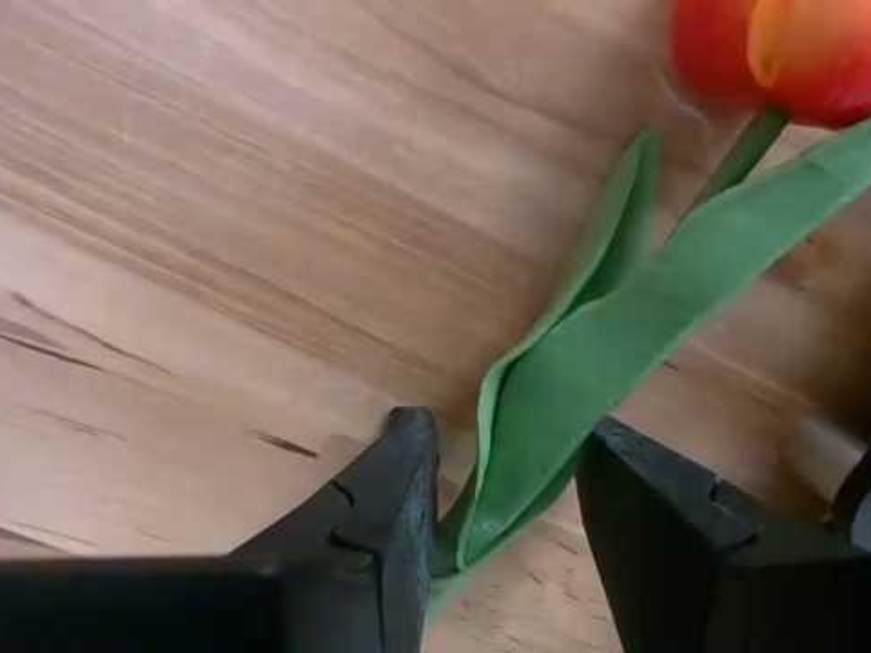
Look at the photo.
For the orange flower at column 837, row 44, what's the left/right correction for the gripper? Answer in inches. Tell me briefly.
It comes to 1.4 in right.
Measure how far the orange flower at column 837, row 44 sits above or below the gripper's centerline in the wrist view. Answer in inches. Tell me briefly.
2.5 in up in the tool frame.
Camera-to-orange flower at column 837, row 44 range? Answer in inches. Tell me briefly.
It's 2.7 in away.
